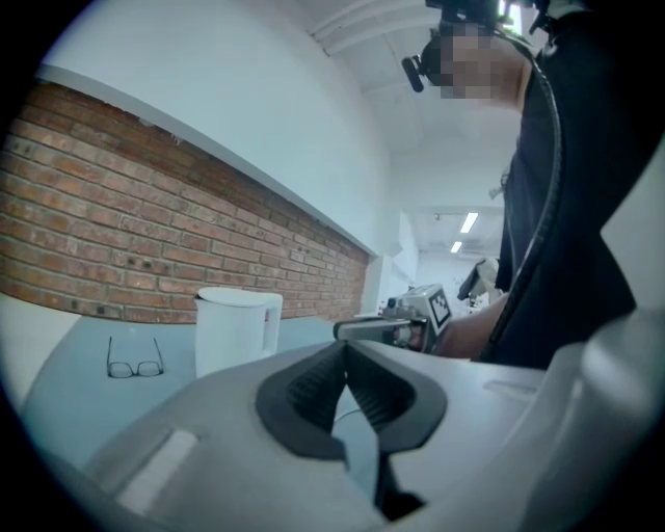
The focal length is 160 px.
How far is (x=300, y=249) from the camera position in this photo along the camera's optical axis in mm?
988

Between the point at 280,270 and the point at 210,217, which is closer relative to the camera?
the point at 210,217

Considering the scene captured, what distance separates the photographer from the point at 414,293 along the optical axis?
22.4 centimetres

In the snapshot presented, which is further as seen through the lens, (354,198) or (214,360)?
(354,198)

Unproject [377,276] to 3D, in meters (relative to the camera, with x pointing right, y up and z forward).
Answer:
(0.508, -0.166, 1.870)

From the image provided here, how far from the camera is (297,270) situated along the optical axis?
3.204ft

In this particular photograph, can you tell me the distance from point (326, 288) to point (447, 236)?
453.6 cm

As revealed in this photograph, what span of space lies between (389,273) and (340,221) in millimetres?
1296

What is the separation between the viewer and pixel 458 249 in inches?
176.29

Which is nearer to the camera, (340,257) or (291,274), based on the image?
(291,274)

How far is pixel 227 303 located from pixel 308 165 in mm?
823

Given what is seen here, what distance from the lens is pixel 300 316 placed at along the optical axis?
1017 millimetres

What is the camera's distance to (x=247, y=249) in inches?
27.12

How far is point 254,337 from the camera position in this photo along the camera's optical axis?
9.89 inches

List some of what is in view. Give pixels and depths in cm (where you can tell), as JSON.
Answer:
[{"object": "glasses", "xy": [136, 367]}, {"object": "kettle", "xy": [237, 327], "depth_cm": 22.5}]

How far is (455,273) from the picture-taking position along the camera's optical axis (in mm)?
4433

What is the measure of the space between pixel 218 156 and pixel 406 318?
801 mm

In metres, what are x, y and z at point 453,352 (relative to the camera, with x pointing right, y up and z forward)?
(0.207, -0.158, 0.215)
